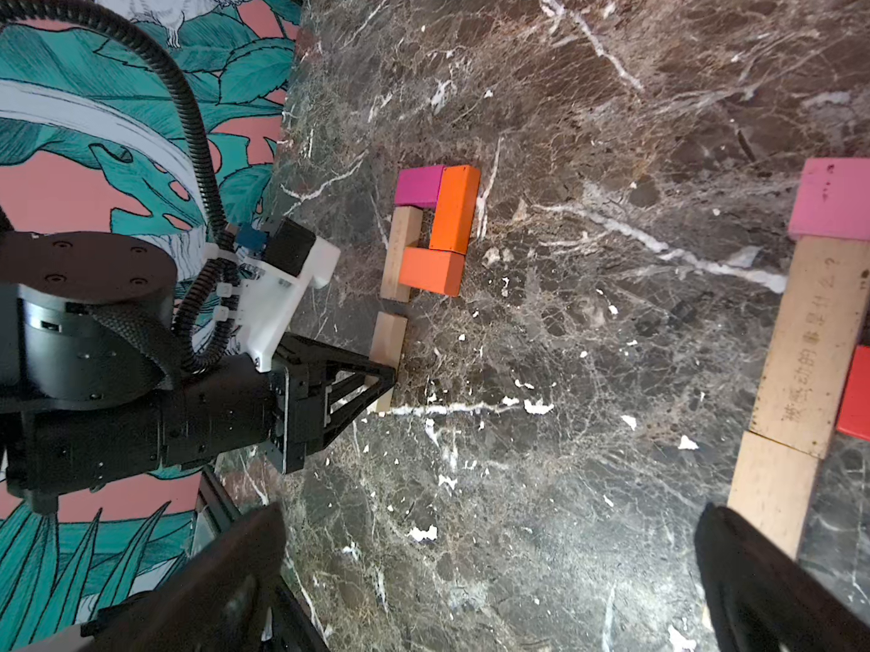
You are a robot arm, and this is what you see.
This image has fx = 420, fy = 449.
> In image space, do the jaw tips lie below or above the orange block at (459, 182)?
below
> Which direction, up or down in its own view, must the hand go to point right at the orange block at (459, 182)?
up
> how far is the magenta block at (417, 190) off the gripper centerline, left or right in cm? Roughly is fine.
6 centimeters to the left
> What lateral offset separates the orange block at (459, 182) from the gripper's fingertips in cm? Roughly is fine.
2 centimeters to the left
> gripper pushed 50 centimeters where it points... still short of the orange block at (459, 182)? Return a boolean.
false
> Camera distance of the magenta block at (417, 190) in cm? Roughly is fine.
approximately 35 centimeters
